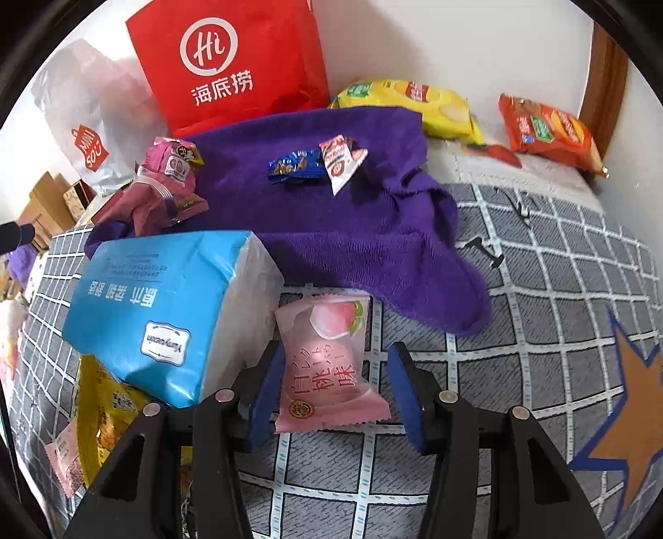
What is the distance between the camera and the surface at <383, 239>? [millimeters]

125 millimetres, roughly.

Give the depth of the surface at <328, 290> relative to the camera. [millimeters]

Depth: 156 millimetres.

If I'm looking through this camera, how far away is the surface at <390, 182>? [millimeters]

165 millimetres, roughly.

